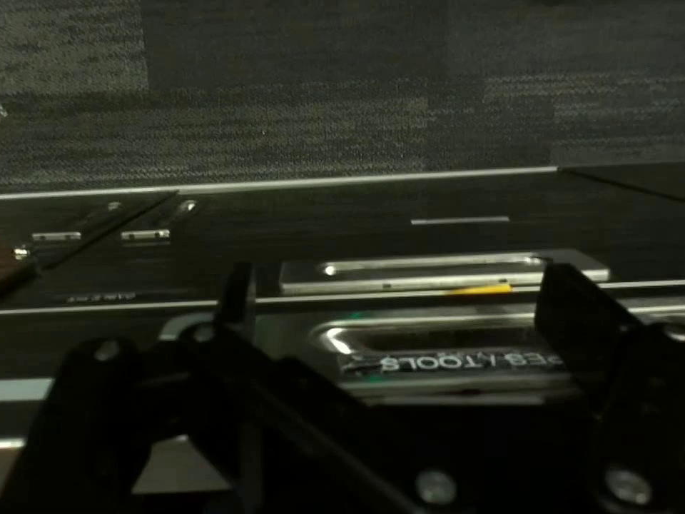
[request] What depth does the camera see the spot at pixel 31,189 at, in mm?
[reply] It's 1013 mm away.
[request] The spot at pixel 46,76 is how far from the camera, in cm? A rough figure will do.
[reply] The depth is 96 cm.
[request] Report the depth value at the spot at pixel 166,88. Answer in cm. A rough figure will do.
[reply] Somewhere near 97 cm.
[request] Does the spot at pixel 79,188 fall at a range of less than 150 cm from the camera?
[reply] yep
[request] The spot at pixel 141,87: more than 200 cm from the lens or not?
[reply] nope
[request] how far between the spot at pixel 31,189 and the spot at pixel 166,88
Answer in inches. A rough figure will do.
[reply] About 14 in, straight-line.
